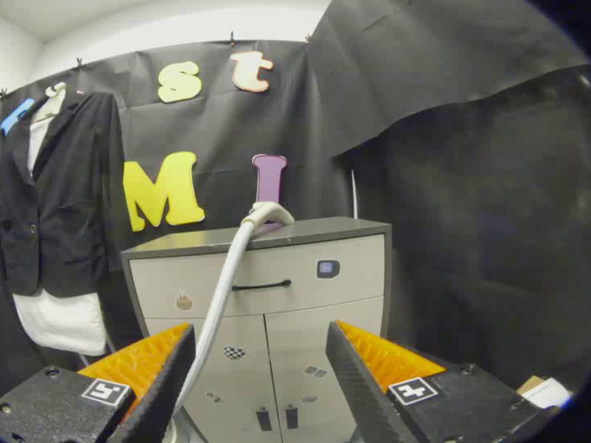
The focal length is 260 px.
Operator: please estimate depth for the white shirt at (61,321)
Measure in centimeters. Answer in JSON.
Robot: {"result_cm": 39.9}
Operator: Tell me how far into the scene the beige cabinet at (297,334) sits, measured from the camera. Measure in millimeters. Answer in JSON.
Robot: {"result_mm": 493}
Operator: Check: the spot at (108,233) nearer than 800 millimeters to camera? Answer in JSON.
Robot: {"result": true}
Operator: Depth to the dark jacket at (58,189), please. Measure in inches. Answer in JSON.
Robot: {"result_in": 17.1}
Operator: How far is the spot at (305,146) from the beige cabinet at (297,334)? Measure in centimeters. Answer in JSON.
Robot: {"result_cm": 84.6}
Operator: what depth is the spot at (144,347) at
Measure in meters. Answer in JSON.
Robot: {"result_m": 0.099}
